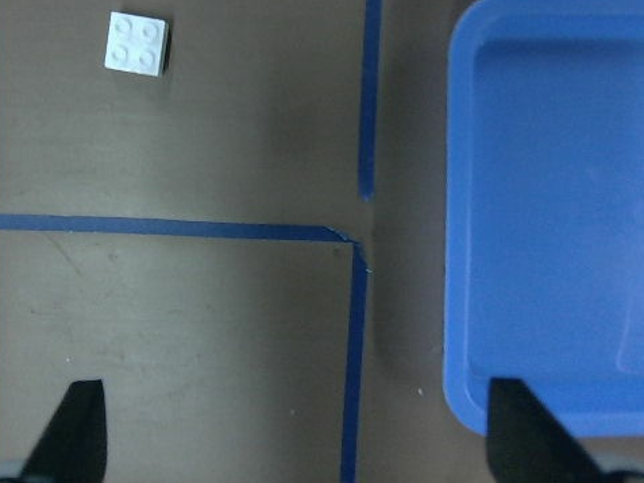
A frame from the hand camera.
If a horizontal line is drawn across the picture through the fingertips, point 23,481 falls below it.
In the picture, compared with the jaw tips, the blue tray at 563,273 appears higher.
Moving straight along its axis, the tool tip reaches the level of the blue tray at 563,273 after 24.3 centimetres.
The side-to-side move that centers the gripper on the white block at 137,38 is 8.1 centimetres left.
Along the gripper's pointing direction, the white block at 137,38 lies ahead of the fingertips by 22.2 centimetres.
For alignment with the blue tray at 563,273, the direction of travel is right.
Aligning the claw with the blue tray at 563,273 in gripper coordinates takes 18.8 centimetres right and 4.2 centimetres down.
